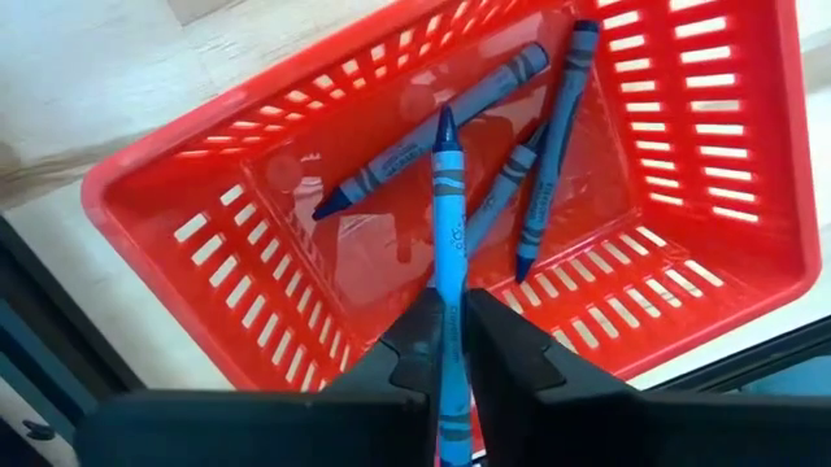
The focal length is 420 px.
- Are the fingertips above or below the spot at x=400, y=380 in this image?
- above
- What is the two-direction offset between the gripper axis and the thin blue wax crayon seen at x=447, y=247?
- left: 0.3 cm, up: 1.8 cm
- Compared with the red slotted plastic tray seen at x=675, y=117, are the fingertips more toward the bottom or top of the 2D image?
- bottom
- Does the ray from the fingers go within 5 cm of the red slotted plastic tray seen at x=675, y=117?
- no
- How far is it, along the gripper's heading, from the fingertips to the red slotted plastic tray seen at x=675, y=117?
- about 3.5 cm
